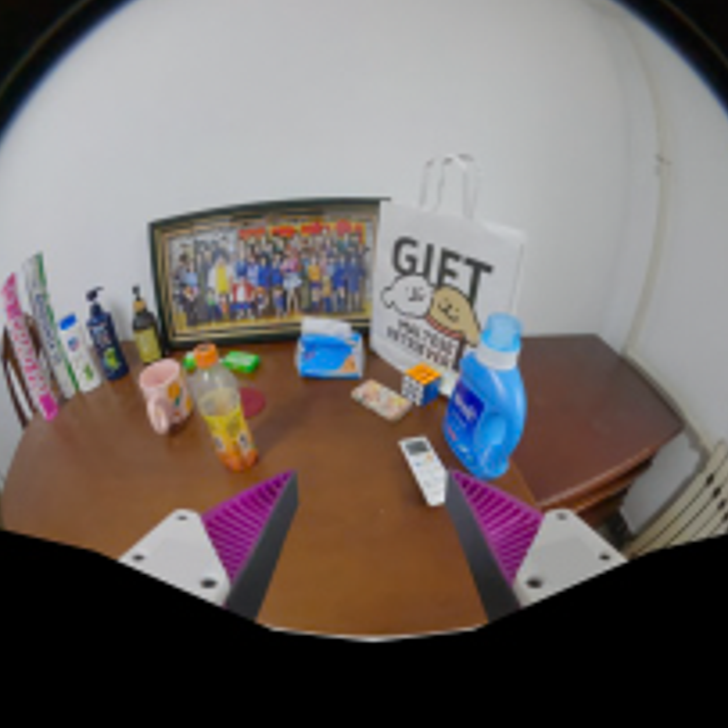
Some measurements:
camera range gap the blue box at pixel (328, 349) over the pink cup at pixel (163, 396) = 174 mm
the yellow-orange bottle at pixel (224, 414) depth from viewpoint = 394 mm
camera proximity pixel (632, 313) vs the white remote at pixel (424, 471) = The white remote at pixel (424, 471)
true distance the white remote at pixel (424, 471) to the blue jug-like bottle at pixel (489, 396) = 152 mm
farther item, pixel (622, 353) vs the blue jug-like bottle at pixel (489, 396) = Pixel (622, 353)
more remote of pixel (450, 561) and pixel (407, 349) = Pixel (407, 349)
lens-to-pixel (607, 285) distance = 938 mm
